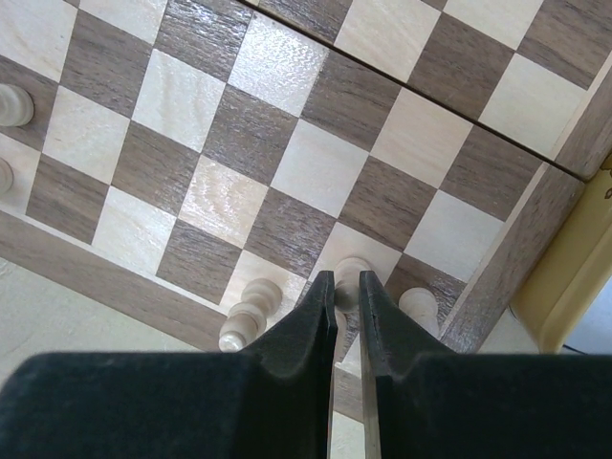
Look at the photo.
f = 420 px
farther from viewpoint the spot at pixel [378, 108] vs the spot at pixel [209, 294]: The spot at pixel [209, 294].
the spot at pixel [160, 178] camera distance: 17.8 centimeters.
depth to the spot at pixel [460, 331]: 17.4 centimeters.
range the spot at pixel [190, 28] to the spot at pixel [190, 76]: 1.7 centimeters.
depth to the spot at pixel [190, 28]: 16.1 centimeters.
